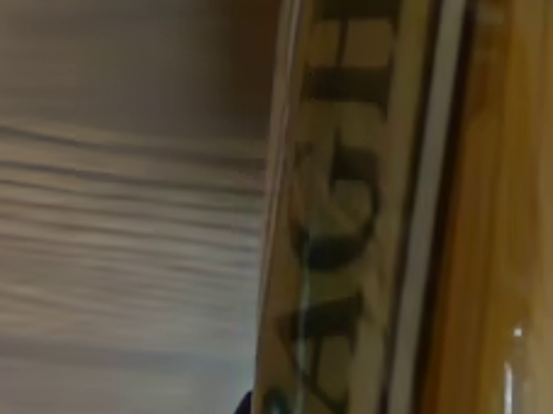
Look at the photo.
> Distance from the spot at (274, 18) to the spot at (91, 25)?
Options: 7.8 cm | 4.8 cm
4.8 cm
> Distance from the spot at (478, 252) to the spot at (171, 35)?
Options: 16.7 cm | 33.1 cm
16.7 cm
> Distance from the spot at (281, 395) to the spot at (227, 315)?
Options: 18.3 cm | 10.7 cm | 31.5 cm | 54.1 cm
18.3 cm
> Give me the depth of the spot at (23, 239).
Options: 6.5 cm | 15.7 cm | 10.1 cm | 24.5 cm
24.5 cm
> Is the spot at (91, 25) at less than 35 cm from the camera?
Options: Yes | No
Yes
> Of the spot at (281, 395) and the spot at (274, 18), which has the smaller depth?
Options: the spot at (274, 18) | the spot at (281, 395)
the spot at (281, 395)
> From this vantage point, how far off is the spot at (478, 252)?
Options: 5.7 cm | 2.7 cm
5.7 cm
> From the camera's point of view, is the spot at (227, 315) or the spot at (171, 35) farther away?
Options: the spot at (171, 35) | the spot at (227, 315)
the spot at (227, 315)
